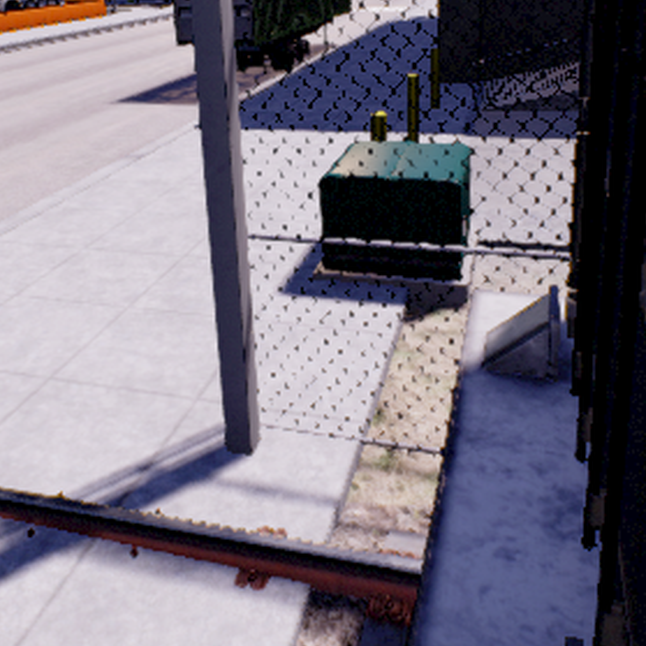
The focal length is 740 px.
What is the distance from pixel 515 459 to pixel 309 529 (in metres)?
2.14

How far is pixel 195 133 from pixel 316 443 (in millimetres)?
9553

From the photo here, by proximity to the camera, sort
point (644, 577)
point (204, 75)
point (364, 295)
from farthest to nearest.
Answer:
point (364, 295) → point (204, 75) → point (644, 577)

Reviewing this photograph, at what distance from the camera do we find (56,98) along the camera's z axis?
18798 mm

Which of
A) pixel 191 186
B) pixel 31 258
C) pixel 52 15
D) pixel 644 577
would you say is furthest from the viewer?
pixel 52 15

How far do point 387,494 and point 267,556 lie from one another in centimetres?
101

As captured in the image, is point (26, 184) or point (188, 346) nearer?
point (188, 346)

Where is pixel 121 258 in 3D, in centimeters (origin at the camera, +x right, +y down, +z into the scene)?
(-222, -75, 803)

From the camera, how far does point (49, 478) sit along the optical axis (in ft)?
16.0

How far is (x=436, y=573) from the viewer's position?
7.10 feet

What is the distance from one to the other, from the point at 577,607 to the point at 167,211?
8041 millimetres

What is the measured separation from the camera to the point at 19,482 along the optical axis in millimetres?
4841

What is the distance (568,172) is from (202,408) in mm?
7142

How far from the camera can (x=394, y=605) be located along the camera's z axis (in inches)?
157

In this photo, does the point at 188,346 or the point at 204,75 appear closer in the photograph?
the point at 204,75

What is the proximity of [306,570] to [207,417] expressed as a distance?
156 centimetres

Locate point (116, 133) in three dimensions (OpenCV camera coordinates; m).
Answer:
(-4.32, -3.98, 14.75)

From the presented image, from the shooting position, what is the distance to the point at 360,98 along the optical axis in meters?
15.8

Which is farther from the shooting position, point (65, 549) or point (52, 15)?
point (52, 15)

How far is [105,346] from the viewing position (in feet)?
20.8

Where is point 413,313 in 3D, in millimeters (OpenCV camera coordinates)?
(814, -147, 7033)

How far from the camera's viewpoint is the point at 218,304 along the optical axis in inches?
180

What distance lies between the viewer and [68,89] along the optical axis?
20123mm
